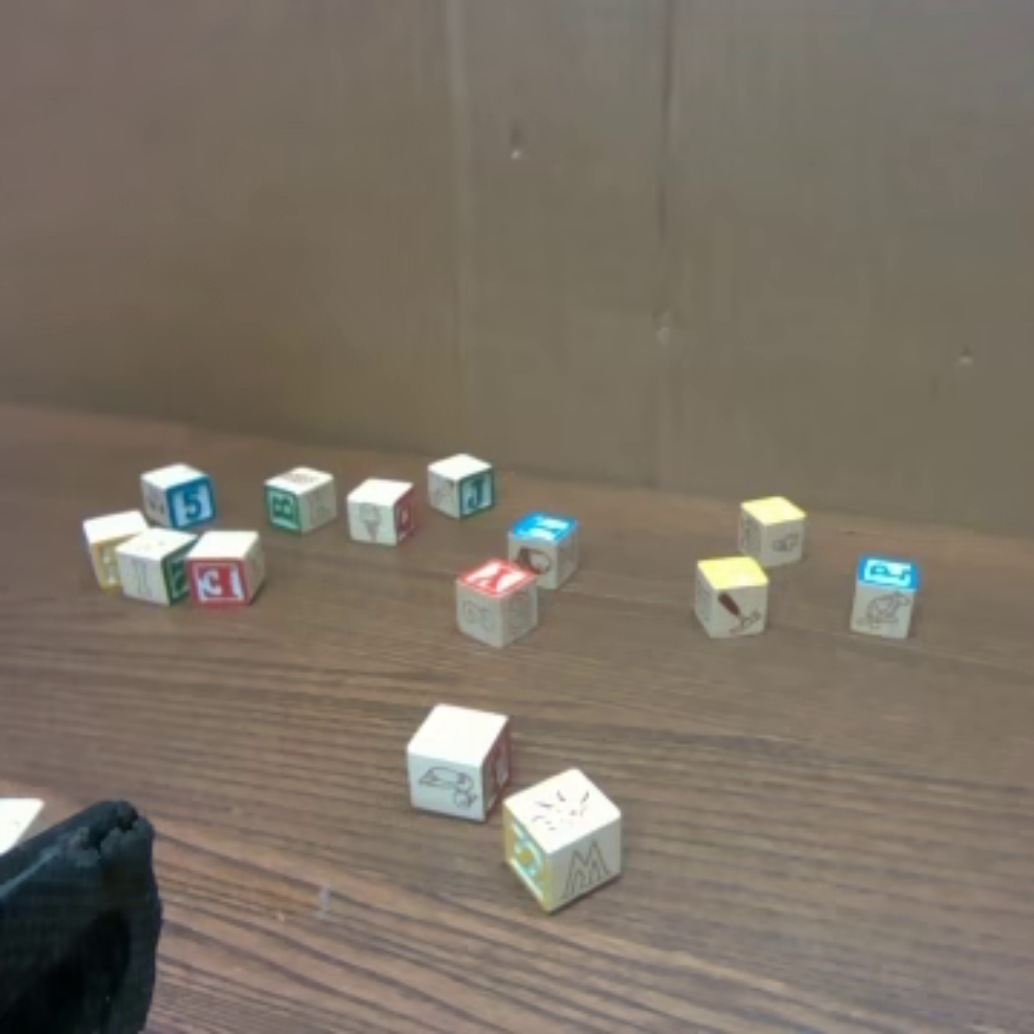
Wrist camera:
To pick up the cube at (567, 860), how wide is it across?
4.2 cm
